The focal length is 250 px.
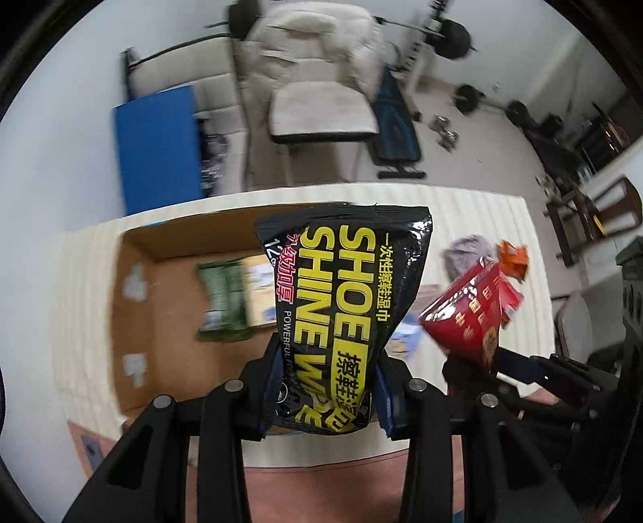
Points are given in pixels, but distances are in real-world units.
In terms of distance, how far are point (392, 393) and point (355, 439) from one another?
310mm

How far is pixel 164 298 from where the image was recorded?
0.330 metres

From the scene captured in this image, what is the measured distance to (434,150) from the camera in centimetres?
135.6

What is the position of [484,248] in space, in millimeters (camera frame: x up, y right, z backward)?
(42, 278, -362)

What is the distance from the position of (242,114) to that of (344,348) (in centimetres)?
91.5

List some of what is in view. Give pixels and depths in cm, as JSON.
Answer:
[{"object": "open cardboard box", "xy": [132, 314], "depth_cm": 26.9}, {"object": "pale pack", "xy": [257, 294], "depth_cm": 30.0}, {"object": "green pack", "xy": [221, 297], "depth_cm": 30.0}, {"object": "chair", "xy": [321, 108], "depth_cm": 84.0}, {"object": "blue panel", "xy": [157, 145], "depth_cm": 55.6}, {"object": "black shoe shine wipes pack", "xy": [345, 297], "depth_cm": 10.7}]

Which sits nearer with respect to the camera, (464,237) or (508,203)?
(464,237)

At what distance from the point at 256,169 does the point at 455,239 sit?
42.62 inches

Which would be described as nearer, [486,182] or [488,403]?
[488,403]

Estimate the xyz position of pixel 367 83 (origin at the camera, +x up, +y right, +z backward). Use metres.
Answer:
(0.843, 0.190, -0.845)

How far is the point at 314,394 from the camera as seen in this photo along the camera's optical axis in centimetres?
11.1

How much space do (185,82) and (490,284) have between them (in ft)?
3.086

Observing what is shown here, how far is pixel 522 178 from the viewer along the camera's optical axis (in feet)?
4.637

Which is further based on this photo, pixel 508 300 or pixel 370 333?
pixel 508 300

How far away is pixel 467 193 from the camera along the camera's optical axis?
43.4cm

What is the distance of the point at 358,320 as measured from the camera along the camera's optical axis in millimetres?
105

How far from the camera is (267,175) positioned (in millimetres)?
1177

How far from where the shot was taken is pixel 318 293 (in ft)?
0.364
